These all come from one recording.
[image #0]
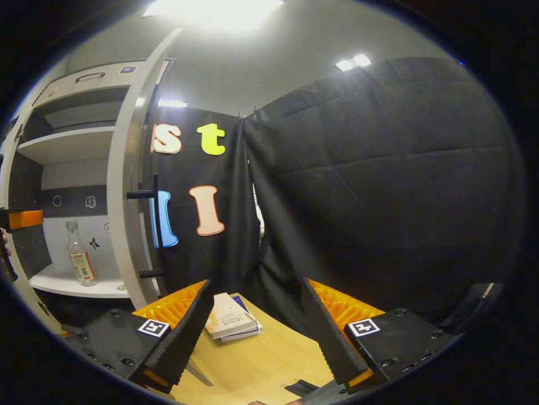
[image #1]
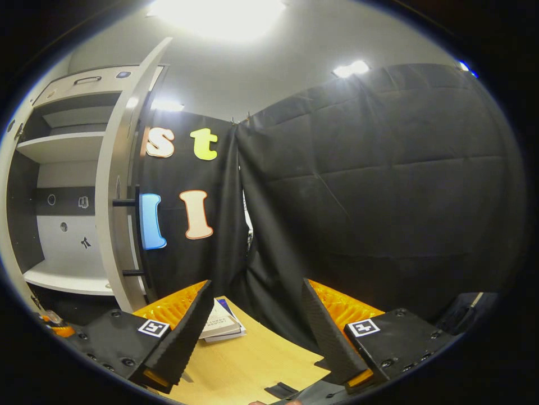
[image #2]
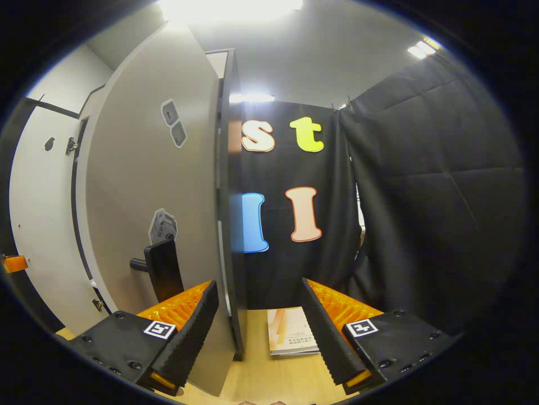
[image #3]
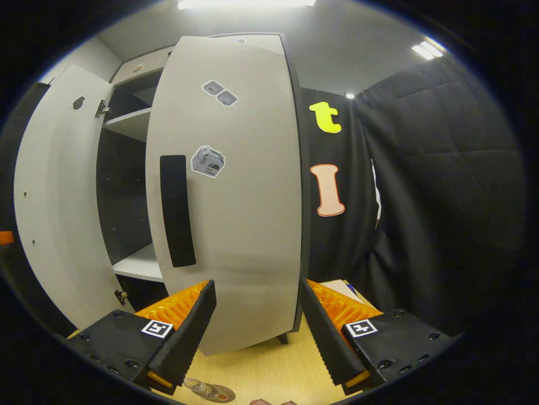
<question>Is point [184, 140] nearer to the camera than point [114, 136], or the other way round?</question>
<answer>point [184, 140]</answer>
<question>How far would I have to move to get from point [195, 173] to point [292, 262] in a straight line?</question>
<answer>26.8 centimetres</answer>
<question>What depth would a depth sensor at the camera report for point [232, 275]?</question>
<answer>30.7 centimetres</answer>
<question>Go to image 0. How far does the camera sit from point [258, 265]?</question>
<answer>109.9 centimetres</answer>
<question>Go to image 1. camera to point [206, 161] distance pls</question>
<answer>108.5 centimetres</answer>
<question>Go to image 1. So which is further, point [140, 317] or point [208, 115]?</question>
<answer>point [208, 115]</answer>
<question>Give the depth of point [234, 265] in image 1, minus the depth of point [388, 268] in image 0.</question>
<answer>49.8 centimetres</answer>
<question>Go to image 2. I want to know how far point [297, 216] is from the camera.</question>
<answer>91.3 centimetres</answer>
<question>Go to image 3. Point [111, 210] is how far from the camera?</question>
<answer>37.4 centimetres</answer>
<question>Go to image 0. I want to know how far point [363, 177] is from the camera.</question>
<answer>64.4 centimetres</answer>
